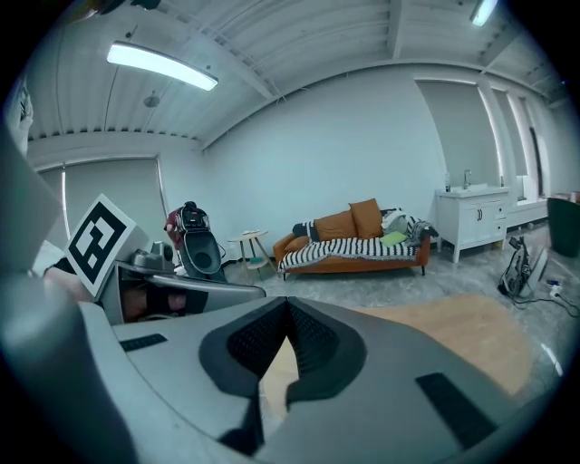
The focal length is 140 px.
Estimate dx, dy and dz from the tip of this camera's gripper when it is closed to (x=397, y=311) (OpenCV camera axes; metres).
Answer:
(0.477, 0.302, 0.341)

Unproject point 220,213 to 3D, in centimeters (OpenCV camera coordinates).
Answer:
(-147.4, -35.0, 274.8)

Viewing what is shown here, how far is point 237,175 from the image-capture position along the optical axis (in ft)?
7.76

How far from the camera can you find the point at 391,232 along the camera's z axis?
1.32 m

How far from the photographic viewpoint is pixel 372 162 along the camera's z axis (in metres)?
1.51

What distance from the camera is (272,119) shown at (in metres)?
1.86

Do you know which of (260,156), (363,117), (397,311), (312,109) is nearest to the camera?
(397,311)

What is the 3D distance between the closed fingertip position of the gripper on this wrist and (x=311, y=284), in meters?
1.61

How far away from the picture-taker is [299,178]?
1958 mm

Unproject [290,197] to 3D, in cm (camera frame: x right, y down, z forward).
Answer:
(1.9, -50.5, 208.0)

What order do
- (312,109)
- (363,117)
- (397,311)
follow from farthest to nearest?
(312,109), (363,117), (397,311)

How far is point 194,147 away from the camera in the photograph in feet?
7.68

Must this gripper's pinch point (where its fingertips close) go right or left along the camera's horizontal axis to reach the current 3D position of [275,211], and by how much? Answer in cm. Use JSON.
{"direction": "left", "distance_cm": 21.3}

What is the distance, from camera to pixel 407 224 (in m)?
1.21

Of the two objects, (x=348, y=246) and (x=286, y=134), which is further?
(x=286, y=134)

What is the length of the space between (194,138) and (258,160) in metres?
1.70

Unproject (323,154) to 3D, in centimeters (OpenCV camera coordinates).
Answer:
(48.5, -105.0, 173.5)

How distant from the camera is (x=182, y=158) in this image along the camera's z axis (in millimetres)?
2128

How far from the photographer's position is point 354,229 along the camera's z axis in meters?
1.62

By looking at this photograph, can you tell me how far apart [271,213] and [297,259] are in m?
1.02

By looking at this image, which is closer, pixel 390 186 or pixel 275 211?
pixel 390 186

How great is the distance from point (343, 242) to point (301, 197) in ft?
2.98

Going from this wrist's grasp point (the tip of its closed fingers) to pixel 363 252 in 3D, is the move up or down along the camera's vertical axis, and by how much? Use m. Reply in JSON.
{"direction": "down", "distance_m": 0.172}

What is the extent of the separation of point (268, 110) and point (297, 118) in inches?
22.75

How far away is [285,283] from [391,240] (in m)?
1.36

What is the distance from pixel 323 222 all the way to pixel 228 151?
2.22 metres

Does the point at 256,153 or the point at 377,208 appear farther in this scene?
the point at 256,153
